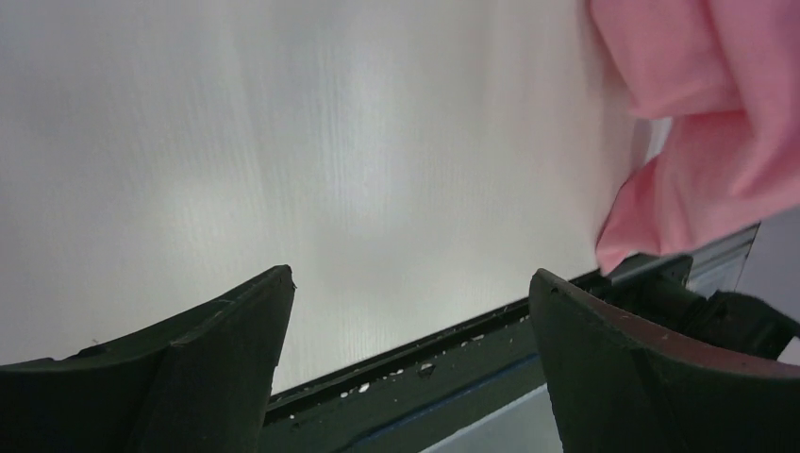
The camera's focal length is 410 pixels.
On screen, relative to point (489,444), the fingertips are higher.
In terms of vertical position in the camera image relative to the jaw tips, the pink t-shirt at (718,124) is further up.
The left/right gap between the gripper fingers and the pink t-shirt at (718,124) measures 25.8 cm to the right.
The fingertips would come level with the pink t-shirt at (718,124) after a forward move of 20.0 cm.
